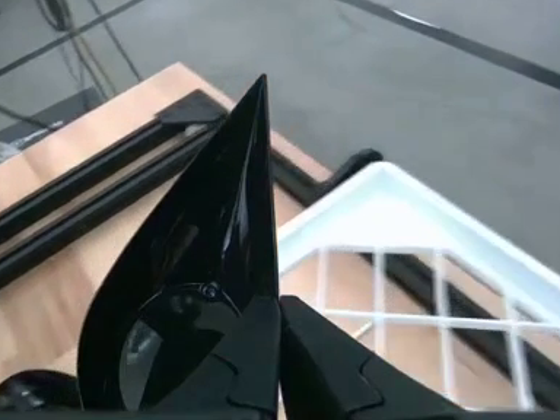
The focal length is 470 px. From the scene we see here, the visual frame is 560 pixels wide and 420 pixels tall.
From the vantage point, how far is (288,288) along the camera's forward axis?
0.389m

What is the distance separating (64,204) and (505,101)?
1.562m

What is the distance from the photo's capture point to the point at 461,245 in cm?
20.8

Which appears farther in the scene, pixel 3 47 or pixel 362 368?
pixel 3 47

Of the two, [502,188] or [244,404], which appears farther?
[502,188]

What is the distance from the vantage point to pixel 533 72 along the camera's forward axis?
5.648ft

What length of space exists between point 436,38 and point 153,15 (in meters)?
1.317

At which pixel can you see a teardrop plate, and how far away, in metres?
(188,260), 0.125 metres

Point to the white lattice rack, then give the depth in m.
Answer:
(451, 283), 0.351 m

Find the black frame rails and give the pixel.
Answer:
(80, 172)

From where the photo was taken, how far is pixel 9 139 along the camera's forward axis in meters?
1.448

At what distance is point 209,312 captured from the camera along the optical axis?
0.125 m

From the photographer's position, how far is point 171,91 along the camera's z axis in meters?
0.566

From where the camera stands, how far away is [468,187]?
4.734 feet

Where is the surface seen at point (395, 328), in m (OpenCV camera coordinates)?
(0.085, 0.089, 0.358)

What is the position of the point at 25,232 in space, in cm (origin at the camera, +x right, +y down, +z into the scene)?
(-25.3, 2.2, 44.6)

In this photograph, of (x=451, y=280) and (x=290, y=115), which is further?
(x=290, y=115)

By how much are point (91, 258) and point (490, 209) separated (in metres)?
1.225

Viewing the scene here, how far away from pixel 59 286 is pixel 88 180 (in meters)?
0.118

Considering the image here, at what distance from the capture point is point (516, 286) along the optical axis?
195mm
